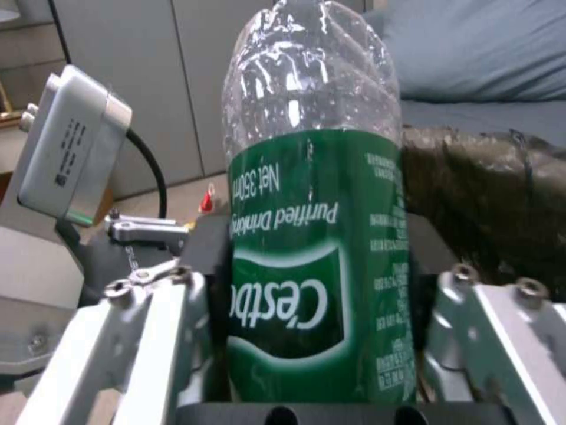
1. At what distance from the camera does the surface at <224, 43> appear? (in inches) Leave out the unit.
61
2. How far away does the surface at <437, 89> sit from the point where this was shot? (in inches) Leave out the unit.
32
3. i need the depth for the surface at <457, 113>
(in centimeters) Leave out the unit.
63
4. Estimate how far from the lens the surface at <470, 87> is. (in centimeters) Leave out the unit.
74
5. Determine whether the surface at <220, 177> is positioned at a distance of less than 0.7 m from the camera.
No.
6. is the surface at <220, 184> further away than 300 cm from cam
No.
